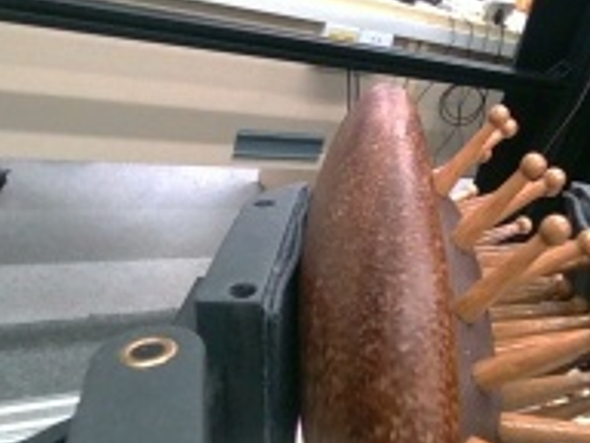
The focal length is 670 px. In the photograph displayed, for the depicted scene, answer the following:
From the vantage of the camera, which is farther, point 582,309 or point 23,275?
point 23,275

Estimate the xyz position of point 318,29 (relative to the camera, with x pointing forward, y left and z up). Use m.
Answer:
(1.330, -0.049, 0.386)

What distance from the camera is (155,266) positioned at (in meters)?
1.643

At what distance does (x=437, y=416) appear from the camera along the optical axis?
0.221 ft

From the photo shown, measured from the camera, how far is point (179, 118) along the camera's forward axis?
4.533 feet

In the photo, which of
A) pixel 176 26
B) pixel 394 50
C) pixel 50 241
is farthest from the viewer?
pixel 50 241

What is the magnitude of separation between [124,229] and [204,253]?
0.210m

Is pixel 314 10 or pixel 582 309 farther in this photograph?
pixel 314 10

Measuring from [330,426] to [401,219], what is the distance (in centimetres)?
2.5

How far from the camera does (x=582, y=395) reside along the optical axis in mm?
85

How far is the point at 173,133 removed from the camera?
1.394 m

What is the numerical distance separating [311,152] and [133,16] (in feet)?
2.269

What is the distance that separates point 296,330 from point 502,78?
4.054 ft

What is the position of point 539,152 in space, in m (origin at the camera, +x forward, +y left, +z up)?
(1.317, -0.503, 0.142)

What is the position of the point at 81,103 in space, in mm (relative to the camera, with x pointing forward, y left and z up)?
(1291, 393, 222)

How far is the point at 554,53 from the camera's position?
1270 millimetres

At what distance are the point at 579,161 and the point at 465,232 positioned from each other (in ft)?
4.539

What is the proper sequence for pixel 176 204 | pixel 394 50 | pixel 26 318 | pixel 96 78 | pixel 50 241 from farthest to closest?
pixel 176 204 > pixel 50 241 > pixel 26 318 > pixel 96 78 > pixel 394 50

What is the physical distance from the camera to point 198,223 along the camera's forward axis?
1864 millimetres

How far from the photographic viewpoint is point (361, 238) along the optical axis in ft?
0.264

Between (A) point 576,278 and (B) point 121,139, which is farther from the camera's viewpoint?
(B) point 121,139

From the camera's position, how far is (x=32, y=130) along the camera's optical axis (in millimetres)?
1291
